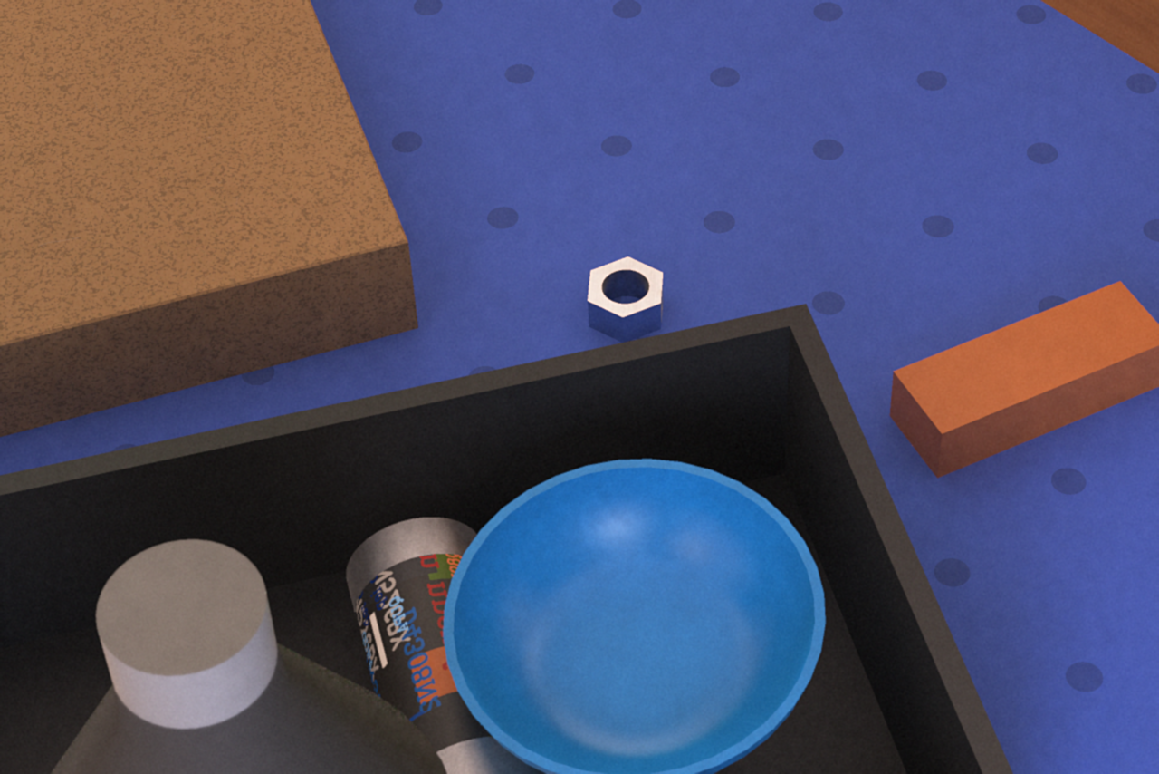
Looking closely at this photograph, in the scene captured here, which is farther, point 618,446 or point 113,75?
point 113,75

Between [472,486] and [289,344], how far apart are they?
0.111m

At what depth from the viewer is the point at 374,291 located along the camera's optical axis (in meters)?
0.911

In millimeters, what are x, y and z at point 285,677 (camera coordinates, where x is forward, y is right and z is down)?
(479, -54, 53)

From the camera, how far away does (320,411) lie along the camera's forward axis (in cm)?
80.7

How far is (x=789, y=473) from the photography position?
0.871 metres

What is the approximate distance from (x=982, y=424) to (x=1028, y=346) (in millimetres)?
36

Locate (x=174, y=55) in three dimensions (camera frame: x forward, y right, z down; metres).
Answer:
(0.968, -0.149, -0.122)

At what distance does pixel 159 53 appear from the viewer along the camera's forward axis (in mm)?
969

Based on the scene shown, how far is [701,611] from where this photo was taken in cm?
79.3

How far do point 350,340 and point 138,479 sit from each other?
14.3 cm

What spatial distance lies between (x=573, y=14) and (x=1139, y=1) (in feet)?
0.887

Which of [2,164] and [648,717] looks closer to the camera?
[648,717]

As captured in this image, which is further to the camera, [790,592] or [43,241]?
[43,241]

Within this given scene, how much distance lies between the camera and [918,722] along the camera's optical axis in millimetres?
770

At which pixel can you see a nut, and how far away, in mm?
(626, 284), 935 mm

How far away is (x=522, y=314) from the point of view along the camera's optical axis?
93.6 centimetres

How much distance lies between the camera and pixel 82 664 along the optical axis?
0.835 m
